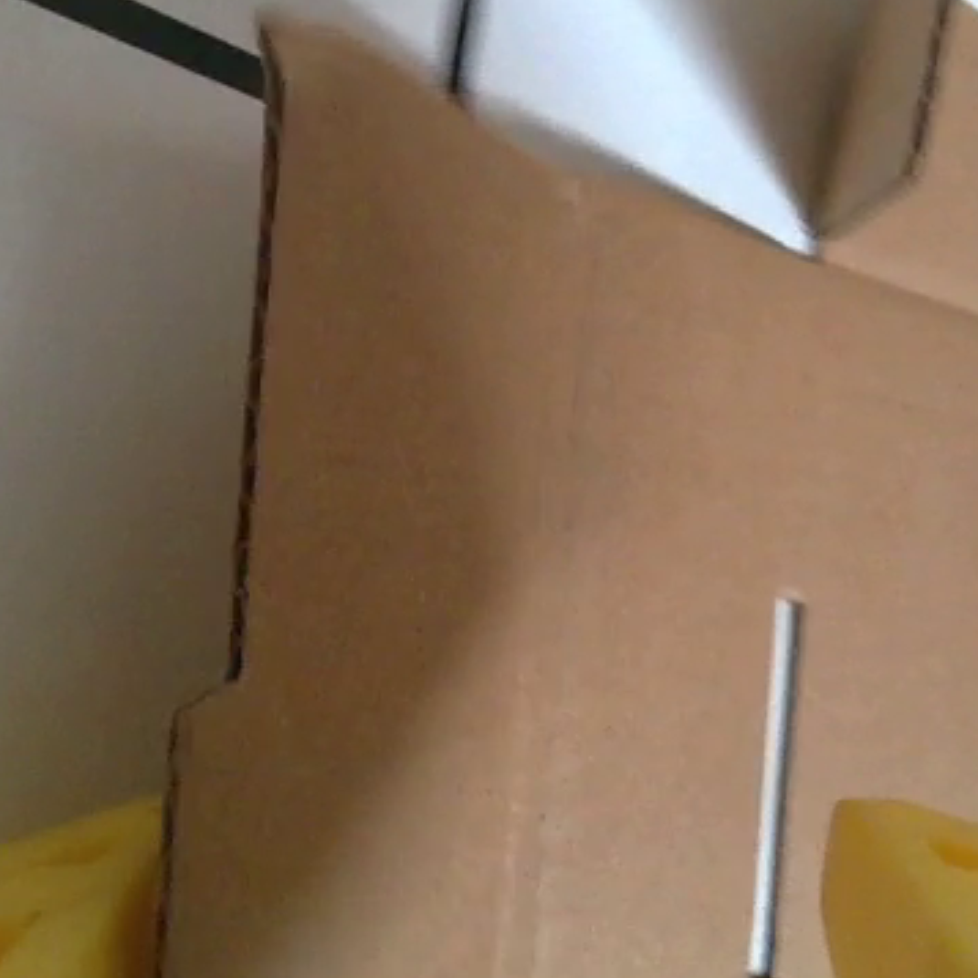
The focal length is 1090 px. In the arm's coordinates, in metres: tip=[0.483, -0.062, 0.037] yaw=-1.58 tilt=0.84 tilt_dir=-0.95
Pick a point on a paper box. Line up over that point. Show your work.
Paper box: pixel (541, 508)
Going straight down, the gripper lands at: (397, 799)
Error right in the image ≈ 0.021 m
Error up in the image ≈ 0.028 m
Image right, in the arm's axes = (cos(yaw), sin(yaw)) = (cos(-1.58), sin(-1.58)) = (-0.009, -1.000)
Image up, in the arm's axes = (-sin(yaw), cos(yaw)) = (1.000, -0.009)
Move = error right · image right + error up · image up = 0.021 · (-0.009, -1.000) + 0.028 · (1.000, -0.009) = (0.028, -0.021) m
Goal = tip + move = (0.483, -0.062) + (0.028, -0.021) = (0.511, -0.083) m
Distance to move = √(0.028² + (-0.021)²) = 0.035 m
Lined up before the move (within 0.02 m)? 0.035 ≥ 0.02, so no
